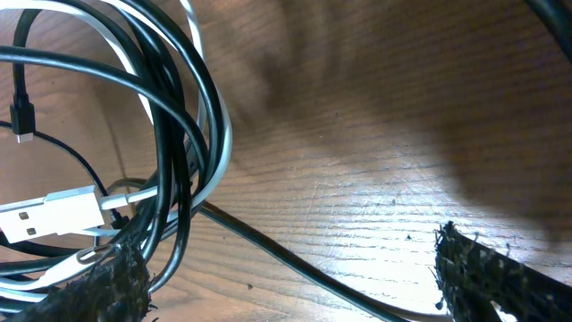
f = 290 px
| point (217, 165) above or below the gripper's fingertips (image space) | above |
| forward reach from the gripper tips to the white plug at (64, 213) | 1.5 inches |
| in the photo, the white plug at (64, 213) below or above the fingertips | above |
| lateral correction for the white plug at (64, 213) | left by 4.0 inches |
